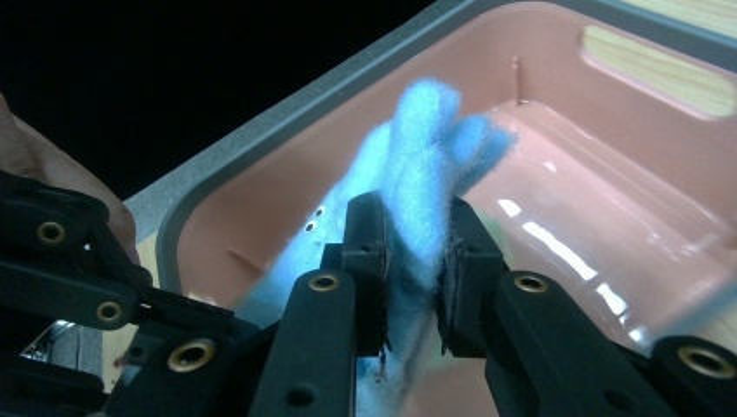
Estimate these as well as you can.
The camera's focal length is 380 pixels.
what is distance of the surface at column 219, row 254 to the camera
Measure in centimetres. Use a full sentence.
The surface at column 219, row 254 has a depth from the camera of 24.2 cm.
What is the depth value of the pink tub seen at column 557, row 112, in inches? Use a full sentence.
From the lens, the pink tub seen at column 557, row 112 is about 10.2 in away.
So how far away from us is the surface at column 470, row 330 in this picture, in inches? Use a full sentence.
Looking through the camera, the surface at column 470, row 330 is about 3.1 in away.
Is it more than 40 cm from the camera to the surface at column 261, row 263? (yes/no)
no
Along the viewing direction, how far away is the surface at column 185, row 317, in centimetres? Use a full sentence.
The range from the camera to the surface at column 185, row 317 is 8.7 cm.
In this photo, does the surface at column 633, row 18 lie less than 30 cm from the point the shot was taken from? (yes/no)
yes
